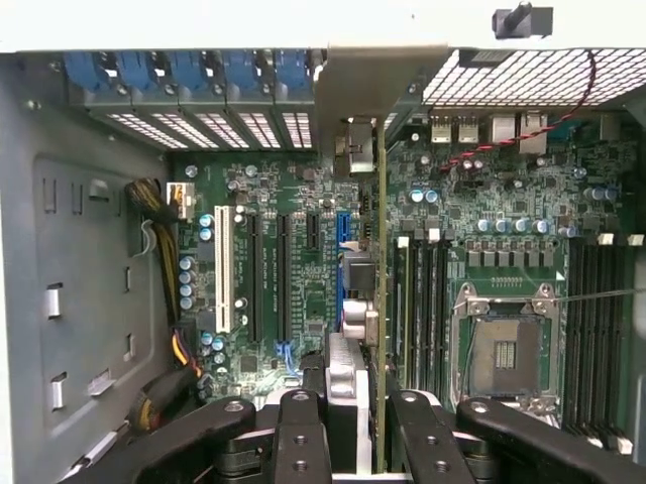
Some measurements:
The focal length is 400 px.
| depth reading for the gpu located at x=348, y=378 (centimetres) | 11.8 |
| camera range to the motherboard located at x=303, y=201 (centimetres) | 27.9 |
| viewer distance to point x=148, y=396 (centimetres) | 21.6 |
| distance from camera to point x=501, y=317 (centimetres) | 27.9 |
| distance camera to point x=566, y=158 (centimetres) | 27.6 |
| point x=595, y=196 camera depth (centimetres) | 27.2 |
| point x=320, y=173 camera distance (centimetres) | 27.8 |
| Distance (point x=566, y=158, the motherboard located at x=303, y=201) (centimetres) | 18.7 |
